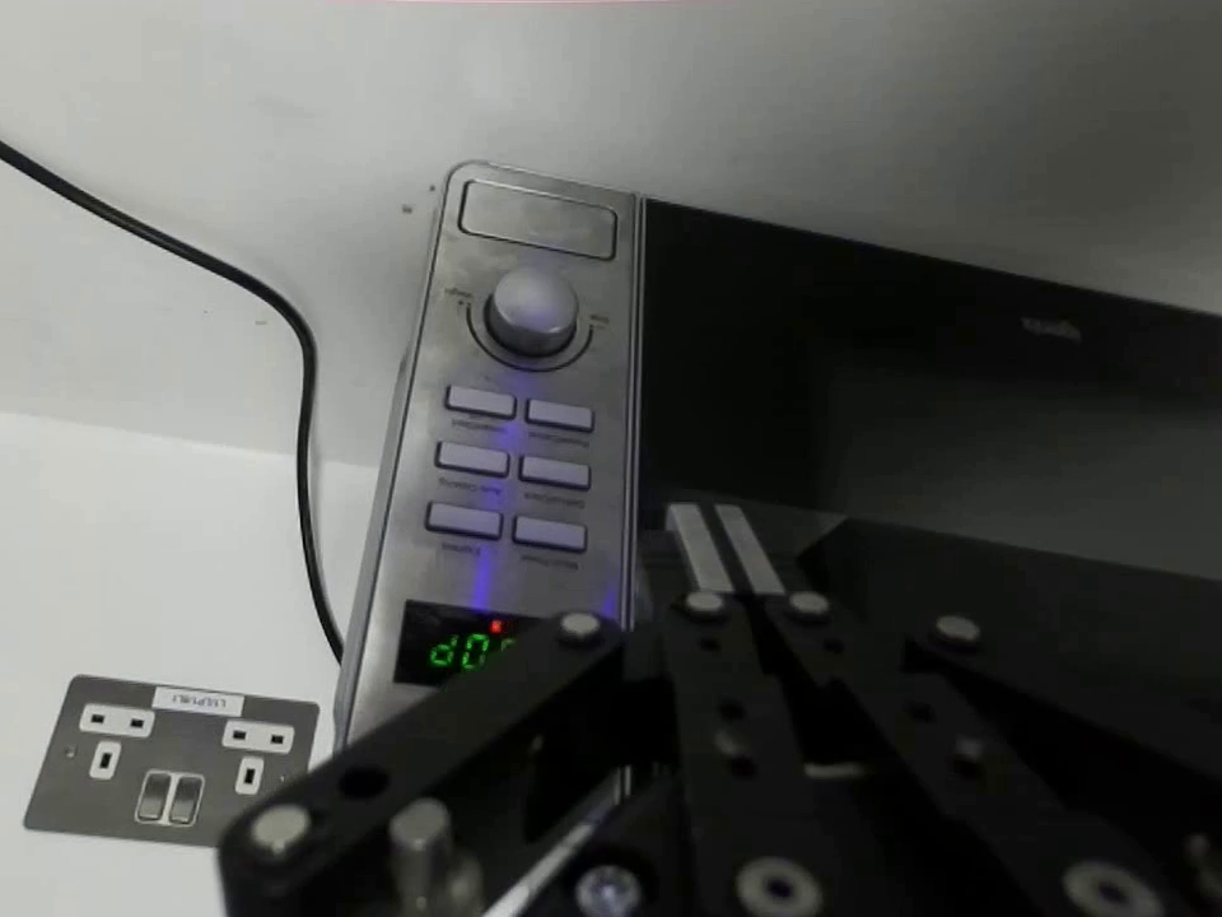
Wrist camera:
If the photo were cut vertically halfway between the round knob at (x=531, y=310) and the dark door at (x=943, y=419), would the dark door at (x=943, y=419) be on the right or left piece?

right

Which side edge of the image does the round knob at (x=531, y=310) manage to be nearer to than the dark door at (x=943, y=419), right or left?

left

